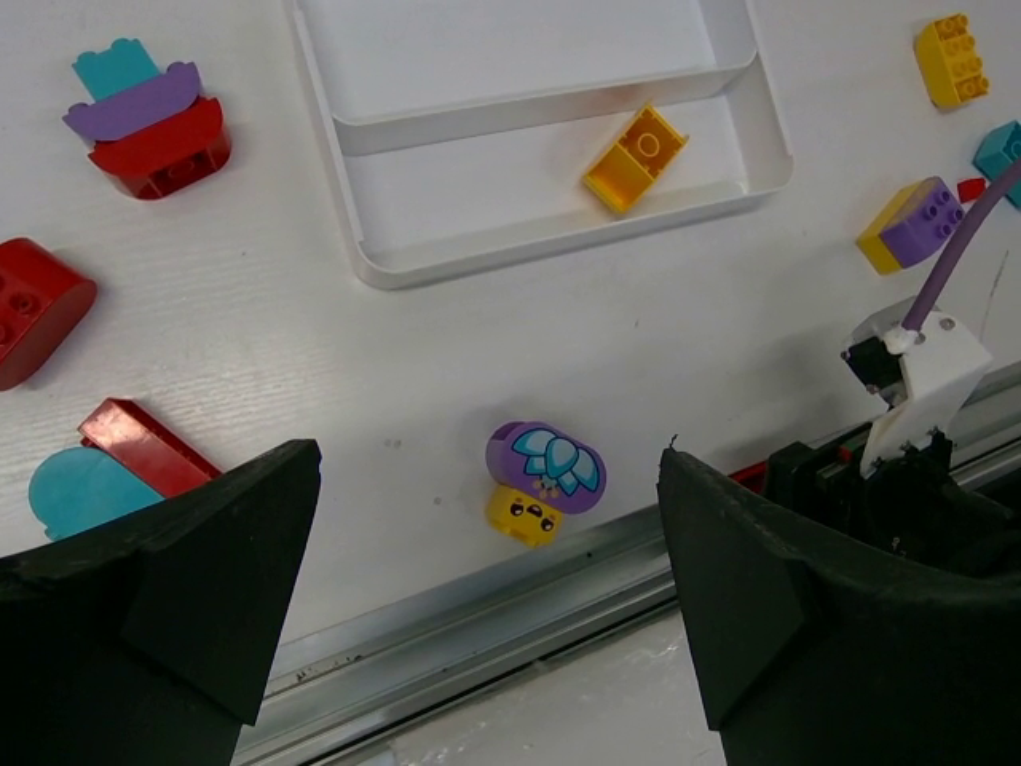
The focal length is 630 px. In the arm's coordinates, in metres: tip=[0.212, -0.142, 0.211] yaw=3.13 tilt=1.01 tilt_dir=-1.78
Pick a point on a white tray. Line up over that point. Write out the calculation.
White tray: at (458, 158)
Spot straight below the gripper: (388, 451)
Gap right in the picture ≈ 0.034 m
Gap up in the picture ≈ 0.167 m
Picture right, in the arm's axes = (cos(yaw), sin(yaw)) = (cos(3.13), sin(3.13)) = (-1.000, 0.012)
Picture up, in the arm's axes = (-sin(yaw), cos(yaw)) = (-0.012, -1.000)
Move = gap right × picture right + gap up × picture up = 0.034 × (-1.000, 0.012) + 0.167 × (-0.012, -1.000) = (-0.036, -0.167) m
New position = tip + move = (0.212, -0.142) + (-0.036, -0.167) = (0.176, -0.309) m
Length of the move = √((-0.036)² + (-0.167)²) = 0.171 m
Already lined up (within 0.02 m)? 0.171 ≥ 0.02, so no
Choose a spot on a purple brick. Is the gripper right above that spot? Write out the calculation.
Purple brick: at (927, 219)
Spot straight below the gripper: (388, 451)
Gap right in the picture ≈ 0.342 m
Gap up in the picture ≈ 0.155 m
Picture right, in the arm's axes = (cos(yaw), sin(yaw)) = (cos(3.13), sin(3.13)) = (-1.000, 0.012)
Picture up, in the arm's axes = (-sin(yaw), cos(yaw)) = (-0.012, -1.000)
Move = gap right × picture right + gap up × picture up = 0.342 × (-1.000, 0.012) + 0.155 × (-0.012, -1.000) = (-0.344, -0.151) m
New position = tip + move = (0.212, -0.142) + (-0.344, -0.151) = (-0.132, -0.293) m
Length of the move = √((-0.344)² + (-0.151)²) = 0.376 m
Lined up (within 0.02 m)? 0.376 ≥ 0.02, so no
